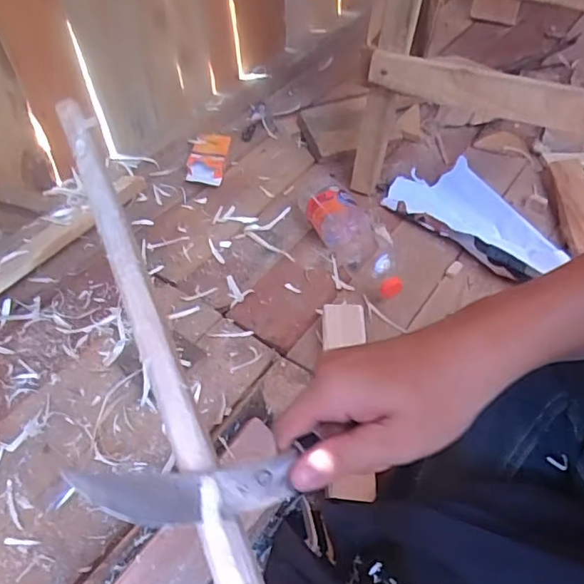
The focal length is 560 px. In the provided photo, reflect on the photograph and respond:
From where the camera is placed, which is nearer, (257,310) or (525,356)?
(525,356)

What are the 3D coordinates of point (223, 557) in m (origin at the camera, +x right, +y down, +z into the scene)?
(-0.031, 0.120, 0.247)

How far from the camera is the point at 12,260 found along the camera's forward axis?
657 millimetres

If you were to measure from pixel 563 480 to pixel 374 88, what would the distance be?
1.734 feet

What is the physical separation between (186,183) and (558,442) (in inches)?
24.15

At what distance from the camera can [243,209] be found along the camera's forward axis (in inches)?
32.14

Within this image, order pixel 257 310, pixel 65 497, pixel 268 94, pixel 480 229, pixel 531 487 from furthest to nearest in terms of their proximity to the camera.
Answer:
pixel 268 94 > pixel 480 229 > pixel 257 310 > pixel 65 497 > pixel 531 487

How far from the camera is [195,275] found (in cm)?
72.8

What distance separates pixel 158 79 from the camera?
85.3 centimetres

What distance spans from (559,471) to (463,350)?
17.4 cm

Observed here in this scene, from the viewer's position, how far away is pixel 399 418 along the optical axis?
0.887 feet

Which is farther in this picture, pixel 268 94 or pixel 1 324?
pixel 268 94

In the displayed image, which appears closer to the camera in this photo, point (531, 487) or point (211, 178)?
point (531, 487)

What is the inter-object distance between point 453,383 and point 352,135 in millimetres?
693

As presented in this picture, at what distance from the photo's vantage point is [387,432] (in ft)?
0.887

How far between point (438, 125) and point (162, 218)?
0.516 meters

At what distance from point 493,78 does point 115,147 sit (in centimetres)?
52.4

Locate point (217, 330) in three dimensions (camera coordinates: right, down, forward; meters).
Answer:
(-0.089, 0.046, 0.664)

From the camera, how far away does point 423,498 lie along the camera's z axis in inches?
14.34

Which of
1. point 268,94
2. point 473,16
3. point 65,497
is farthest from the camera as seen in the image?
point 473,16

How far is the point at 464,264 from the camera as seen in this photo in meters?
0.761

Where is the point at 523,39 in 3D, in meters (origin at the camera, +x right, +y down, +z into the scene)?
(0.506, -0.553, 1.271)

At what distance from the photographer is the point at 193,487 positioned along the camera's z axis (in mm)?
267
